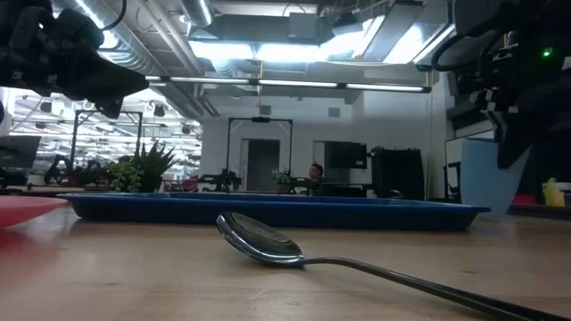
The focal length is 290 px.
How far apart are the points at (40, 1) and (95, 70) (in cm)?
13.8
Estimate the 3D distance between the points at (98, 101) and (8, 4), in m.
0.15
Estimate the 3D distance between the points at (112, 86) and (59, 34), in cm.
9.2
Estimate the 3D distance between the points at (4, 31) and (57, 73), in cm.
9.6
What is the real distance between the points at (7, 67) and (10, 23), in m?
0.06
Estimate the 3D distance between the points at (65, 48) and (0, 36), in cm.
11.4
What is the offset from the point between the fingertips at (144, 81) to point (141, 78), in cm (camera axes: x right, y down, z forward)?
0.0, -0.1, -0.9
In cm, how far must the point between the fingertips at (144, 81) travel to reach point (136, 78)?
1.2
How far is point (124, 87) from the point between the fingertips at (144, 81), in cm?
3.0
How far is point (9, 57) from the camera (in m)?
0.36
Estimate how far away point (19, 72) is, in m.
0.36
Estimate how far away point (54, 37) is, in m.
0.37
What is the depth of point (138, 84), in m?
0.39
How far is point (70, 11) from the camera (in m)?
0.38
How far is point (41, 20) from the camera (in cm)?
30.1
